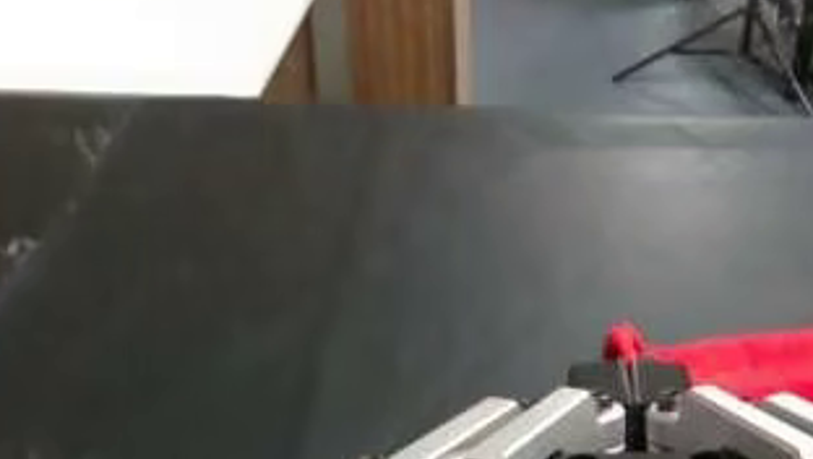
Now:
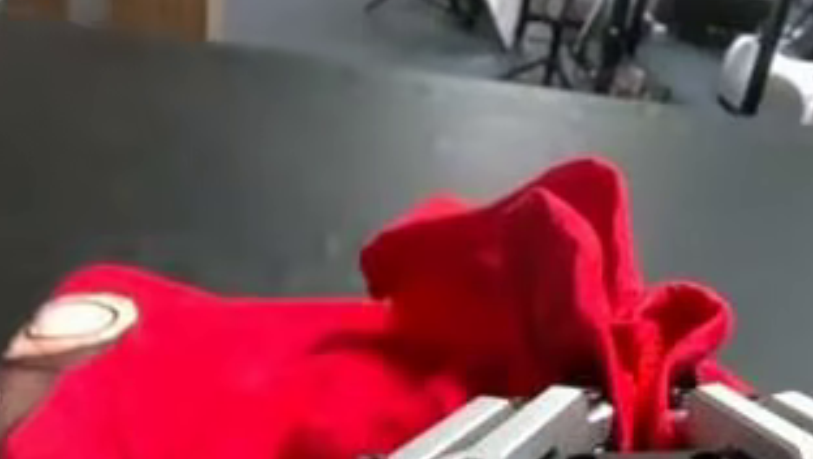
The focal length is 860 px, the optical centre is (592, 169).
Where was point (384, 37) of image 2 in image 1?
out of view
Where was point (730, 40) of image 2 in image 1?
out of view
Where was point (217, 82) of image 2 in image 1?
[565, 173]
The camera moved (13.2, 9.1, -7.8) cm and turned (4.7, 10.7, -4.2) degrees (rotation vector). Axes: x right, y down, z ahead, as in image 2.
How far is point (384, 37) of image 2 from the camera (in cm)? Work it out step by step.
Same point in image 1: out of view, so can't triangulate
Depth ≈ 312.4 cm
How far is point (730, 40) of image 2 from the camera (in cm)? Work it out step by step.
Same point in image 1: out of view, so can't triangulate
Depth ≈ 414.8 cm
